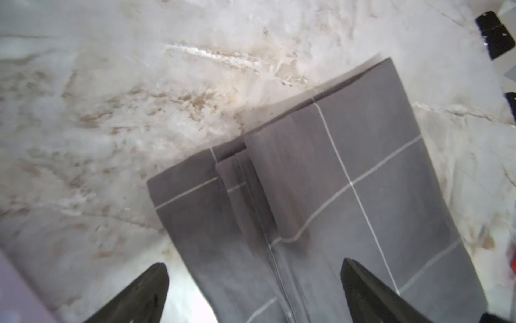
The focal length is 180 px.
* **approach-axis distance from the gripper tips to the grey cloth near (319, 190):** 4.9 centimeters.
